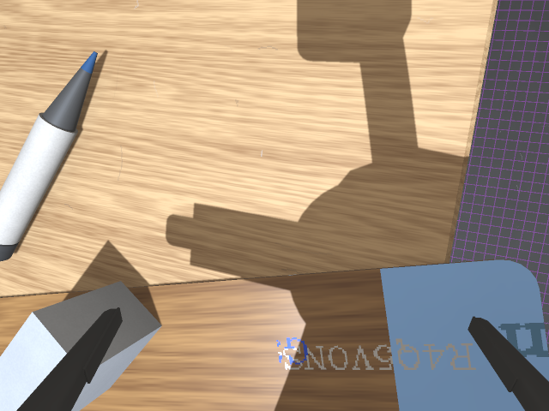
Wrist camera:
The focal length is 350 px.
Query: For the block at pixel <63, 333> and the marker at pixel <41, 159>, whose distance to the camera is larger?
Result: marker
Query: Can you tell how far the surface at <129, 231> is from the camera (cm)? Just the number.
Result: 16
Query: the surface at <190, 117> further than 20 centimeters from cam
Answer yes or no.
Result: no
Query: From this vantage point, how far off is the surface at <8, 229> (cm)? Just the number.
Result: 17
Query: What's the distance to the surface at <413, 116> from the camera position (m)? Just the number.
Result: 0.13
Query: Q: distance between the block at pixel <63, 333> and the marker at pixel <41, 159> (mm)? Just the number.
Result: 82
